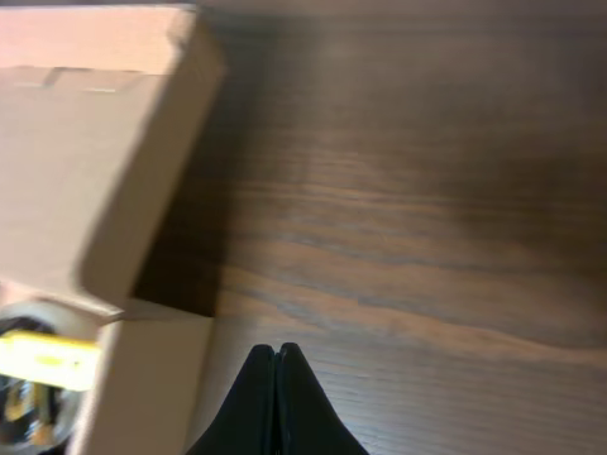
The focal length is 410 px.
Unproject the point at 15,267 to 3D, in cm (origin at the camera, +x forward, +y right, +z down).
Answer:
(17.5, -13.0, 1.8)

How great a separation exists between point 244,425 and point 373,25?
27.6cm

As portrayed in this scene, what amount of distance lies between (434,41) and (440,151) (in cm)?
7.4

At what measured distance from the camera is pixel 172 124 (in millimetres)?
184

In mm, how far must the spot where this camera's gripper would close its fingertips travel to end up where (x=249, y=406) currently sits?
29

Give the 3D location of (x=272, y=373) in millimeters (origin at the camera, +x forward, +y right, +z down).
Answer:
(78, -6, 28)

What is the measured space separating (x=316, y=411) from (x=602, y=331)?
210 millimetres

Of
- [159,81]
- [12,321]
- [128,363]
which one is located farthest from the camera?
[12,321]

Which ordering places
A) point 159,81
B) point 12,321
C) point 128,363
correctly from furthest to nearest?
1. point 12,321
2. point 159,81
3. point 128,363

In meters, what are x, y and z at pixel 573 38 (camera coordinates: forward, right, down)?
(0.246, 0.155, -0.109)

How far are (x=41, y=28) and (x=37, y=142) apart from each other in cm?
6.3

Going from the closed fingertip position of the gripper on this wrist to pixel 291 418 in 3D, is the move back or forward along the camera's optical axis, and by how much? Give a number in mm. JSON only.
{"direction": "back", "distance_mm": 32}

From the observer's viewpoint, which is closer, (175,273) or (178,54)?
(178,54)

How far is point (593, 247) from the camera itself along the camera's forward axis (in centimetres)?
22.3

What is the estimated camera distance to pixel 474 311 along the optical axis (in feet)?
0.751

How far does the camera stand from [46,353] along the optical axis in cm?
21.8

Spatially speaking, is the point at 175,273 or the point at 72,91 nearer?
the point at 72,91

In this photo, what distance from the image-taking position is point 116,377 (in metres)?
0.170

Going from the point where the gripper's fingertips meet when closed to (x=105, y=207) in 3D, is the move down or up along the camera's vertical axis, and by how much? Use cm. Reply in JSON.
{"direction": "up", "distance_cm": 4.2}

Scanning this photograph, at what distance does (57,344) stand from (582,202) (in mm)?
296

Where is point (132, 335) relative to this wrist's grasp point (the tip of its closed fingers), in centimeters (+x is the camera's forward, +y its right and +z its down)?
(8.0, -6.8, 1.3)

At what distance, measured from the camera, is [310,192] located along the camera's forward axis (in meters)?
0.262

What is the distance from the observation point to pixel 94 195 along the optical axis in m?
0.191

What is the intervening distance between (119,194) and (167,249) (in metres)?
0.124

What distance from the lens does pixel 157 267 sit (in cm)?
27.6

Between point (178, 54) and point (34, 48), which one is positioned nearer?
point (178, 54)

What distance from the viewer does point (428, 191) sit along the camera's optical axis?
24.7 cm
